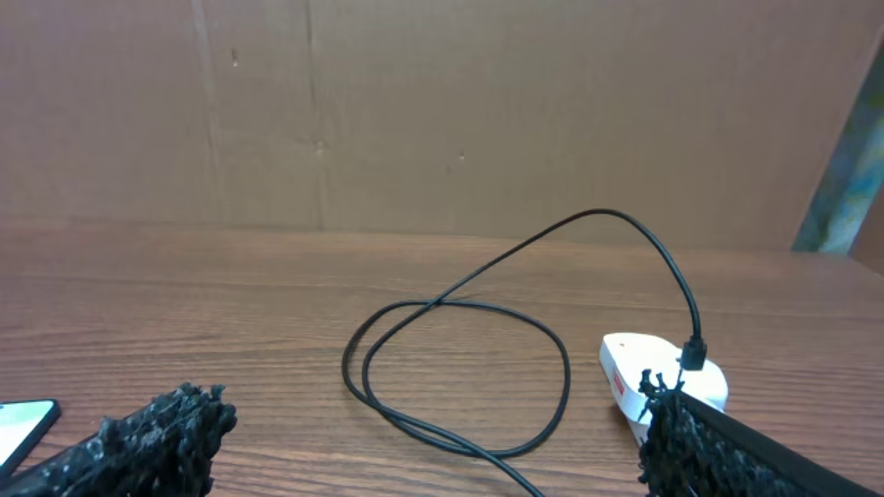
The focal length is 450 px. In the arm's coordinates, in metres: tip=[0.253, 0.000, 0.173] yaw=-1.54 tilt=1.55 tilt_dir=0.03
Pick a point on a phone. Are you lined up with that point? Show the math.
Phone: pixel (29, 416)
Where the gripper would land if lowered straight down: below the picture
Gap right in the picture ≈ -0.284 m
Gap up in the picture ≈ 0.157 m
Picture right, in the arm's axes = (cos(yaw), sin(yaw)) = (cos(-1.54), sin(-1.54)) = (0.031, -1.000)
Picture up, in the arm's axes = (-sin(yaw), cos(yaw)) = (1.000, 0.031)
Move = gap right × picture right + gap up × picture up = -0.284 × (0.031, -1.000) + 0.157 × (1.000, 0.031) = (0.148, 0.289) m
Goal = tip + move = (0.253, 0.000) + (0.148, 0.289) = (0.401, 0.289) m
Distance to move = √(0.148² + 0.289²) = 0.325 m
Lined up (within 0.02 m)? 0.325 ≥ 0.02, so no
